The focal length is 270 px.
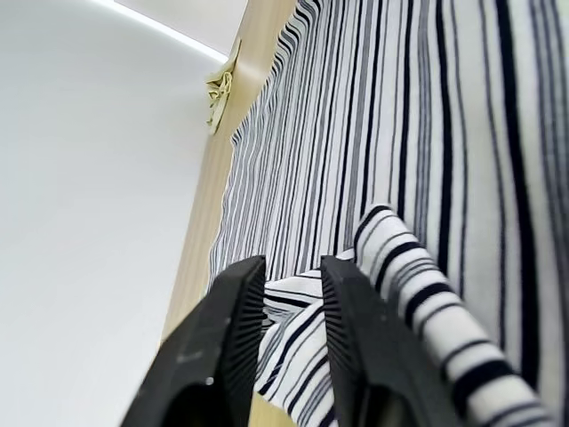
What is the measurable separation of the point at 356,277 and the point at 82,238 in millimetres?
694

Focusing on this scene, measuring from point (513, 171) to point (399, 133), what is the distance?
0.053 metres

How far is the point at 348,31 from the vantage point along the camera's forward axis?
0.184 m

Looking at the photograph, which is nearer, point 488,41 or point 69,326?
point 488,41

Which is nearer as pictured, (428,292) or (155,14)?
(428,292)

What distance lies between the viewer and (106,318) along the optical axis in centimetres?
58.0

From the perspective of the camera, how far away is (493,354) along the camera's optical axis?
6.8 cm

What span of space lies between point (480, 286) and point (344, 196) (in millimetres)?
80

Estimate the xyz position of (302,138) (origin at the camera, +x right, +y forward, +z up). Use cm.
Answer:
(1.1, 21.8, 7.6)

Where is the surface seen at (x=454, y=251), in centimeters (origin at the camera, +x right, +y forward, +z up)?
(5.4, 8.8, -0.6)

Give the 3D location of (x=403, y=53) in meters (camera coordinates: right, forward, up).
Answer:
(0.055, 0.129, 0.086)

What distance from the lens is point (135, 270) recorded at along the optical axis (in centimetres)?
63.1

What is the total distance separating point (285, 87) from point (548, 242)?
0.274 meters

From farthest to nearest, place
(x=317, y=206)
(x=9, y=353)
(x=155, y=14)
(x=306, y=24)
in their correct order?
(x=155, y=14) → (x=9, y=353) → (x=306, y=24) → (x=317, y=206)

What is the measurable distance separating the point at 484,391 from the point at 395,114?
0.368 ft

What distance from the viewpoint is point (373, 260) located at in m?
0.106

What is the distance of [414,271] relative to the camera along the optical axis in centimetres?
9.0

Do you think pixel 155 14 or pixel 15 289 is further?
pixel 155 14

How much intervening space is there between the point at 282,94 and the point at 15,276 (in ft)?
2.010

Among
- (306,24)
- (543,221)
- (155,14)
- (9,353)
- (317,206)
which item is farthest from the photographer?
(155,14)

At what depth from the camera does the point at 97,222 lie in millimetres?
611

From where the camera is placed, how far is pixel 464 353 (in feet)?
0.231

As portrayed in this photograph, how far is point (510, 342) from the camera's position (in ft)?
0.232
